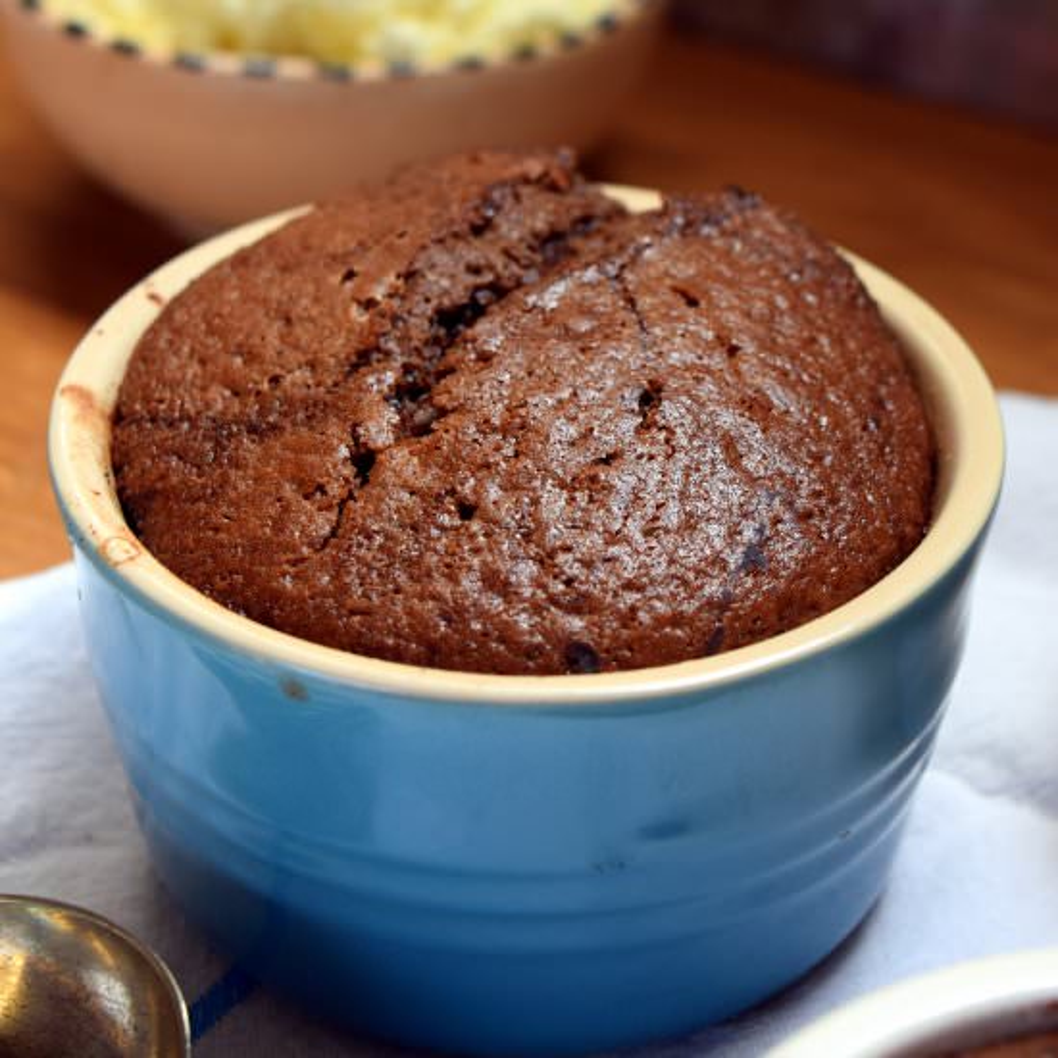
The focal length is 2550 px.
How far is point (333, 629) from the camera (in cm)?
23.4
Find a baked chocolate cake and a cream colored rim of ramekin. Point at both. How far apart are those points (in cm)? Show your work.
Baked chocolate cake: at (524, 426), depth ≈ 24.3 cm
Cream colored rim of ramekin: at (833, 628), depth ≈ 22.6 cm
Difference across the image ≈ 3.3 cm
Depth difference = 24.3 − 22.6 = 1.7 cm
Total distance = √(difference across the image² + depth difference²) = √(3.3² + 1.7²) = 3.7 cm
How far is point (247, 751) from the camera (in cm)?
22.9
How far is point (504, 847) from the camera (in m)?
0.23
